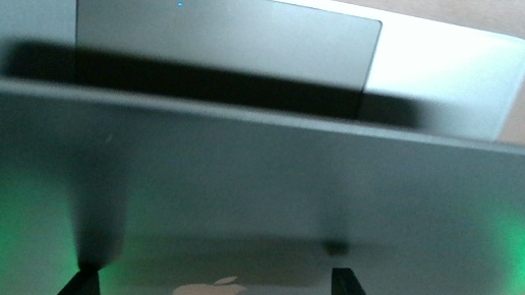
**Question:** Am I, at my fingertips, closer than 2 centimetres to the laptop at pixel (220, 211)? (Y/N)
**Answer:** N

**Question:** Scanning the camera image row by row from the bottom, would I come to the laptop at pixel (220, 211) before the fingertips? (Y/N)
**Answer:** N

